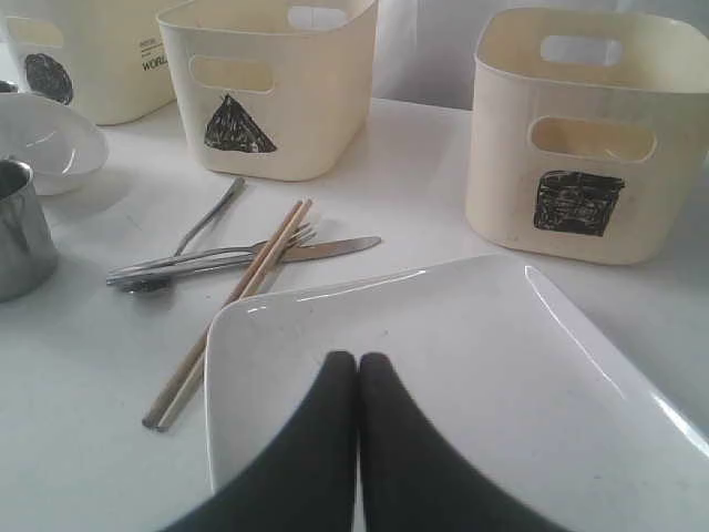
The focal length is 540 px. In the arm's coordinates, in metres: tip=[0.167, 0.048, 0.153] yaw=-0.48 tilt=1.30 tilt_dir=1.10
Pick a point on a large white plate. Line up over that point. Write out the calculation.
Large white plate: pixel (465, 331)
Spot straight below the gripper: below the picture
Offset right in the picture ≈ 0.077 m
Offset up in the picture ≈ 0.198 m
Picture right, in the arm's axes = (cos(yaw), sin(yaw)) = (cos(-0.48), sin(-0.48)) = (0.887, -0.462)
Picture up, in the arm's axes = (-sin(yaw), cos(yaw)) = (0.462, 0.887)
Move = offset right · picture right + offset up · picture up = 0.077 · (0.887, -0.462) + 0.198 · (0.462, 0.887) = (0.160, 0.140) m
Goal = tip + move = (0.167, 0.048) + (0.160, 0.140) = (0.327, 0.188) m
Length of the move = √(0.160² + 0.140²) = 0.213 m
Lined up to begin with (within 0.02 m)? 0.213 ≥ 0.02, so no
